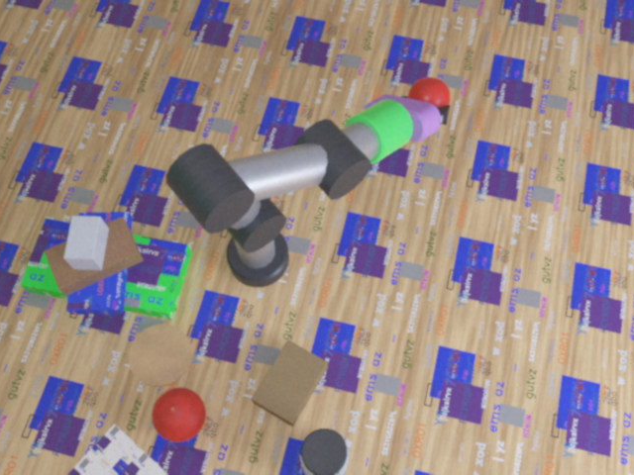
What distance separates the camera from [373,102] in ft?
3.409

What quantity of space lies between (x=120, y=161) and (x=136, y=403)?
405 mm

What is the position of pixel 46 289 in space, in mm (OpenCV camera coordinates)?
(-405, 78, 1067)

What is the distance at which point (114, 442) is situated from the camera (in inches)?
39.78

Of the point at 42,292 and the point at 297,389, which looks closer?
the point at 297,389

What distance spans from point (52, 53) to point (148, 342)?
22.76 inches

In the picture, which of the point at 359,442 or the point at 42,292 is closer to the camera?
the point at 359,442

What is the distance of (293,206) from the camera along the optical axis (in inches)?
45.41

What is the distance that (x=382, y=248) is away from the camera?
1.122 metres

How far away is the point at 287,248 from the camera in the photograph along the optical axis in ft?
3.576

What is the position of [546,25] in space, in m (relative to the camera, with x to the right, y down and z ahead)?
(0.417, -0.386, 1.290)

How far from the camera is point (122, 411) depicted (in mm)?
1028

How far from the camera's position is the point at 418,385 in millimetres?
1036

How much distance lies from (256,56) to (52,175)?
1.334ft

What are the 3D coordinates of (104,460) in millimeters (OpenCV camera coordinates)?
(-298, 313, 1001)

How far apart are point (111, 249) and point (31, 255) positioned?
15.1cm

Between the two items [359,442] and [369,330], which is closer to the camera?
[359,442]

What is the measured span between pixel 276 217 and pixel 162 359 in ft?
0.975

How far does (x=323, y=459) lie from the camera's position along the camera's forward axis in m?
0.872

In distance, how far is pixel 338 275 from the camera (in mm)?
1105

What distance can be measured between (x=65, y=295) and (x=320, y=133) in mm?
445

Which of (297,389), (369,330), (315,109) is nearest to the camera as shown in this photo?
(297,389)

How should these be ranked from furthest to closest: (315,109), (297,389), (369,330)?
(315,109), (369,330), (297,389)
